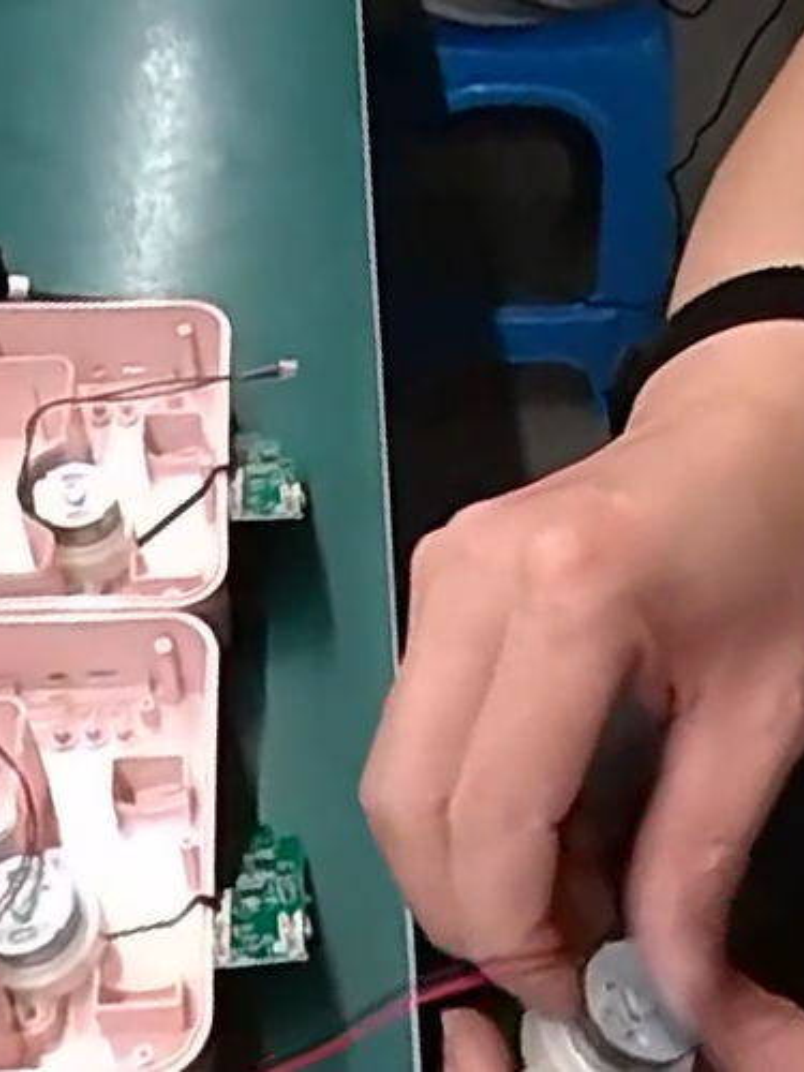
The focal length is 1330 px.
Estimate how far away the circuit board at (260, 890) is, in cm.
33.8
